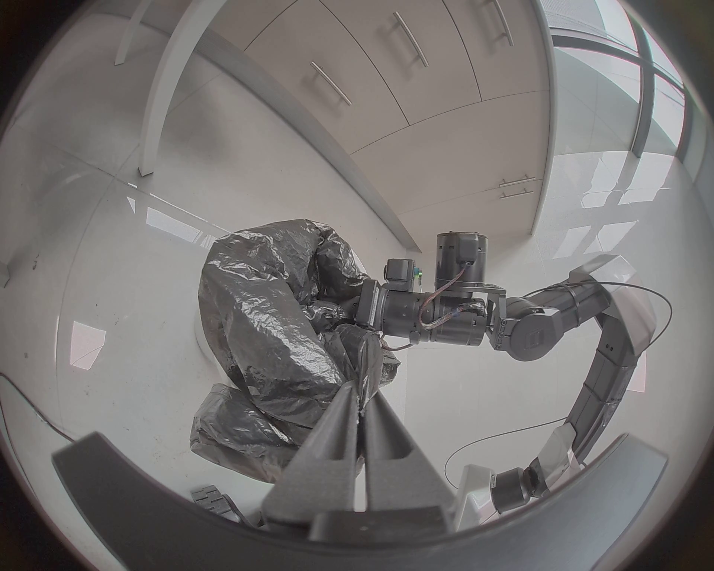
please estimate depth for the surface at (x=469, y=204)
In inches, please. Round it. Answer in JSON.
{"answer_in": 29}
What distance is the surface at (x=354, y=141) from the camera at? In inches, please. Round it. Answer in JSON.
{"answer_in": 21}
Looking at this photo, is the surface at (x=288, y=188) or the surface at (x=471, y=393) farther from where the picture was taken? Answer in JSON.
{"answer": "surface at (x=471, y=393)"}
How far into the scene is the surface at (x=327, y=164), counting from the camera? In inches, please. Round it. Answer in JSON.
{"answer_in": 26}
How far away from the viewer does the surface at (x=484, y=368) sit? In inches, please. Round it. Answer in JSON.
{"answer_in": 31}
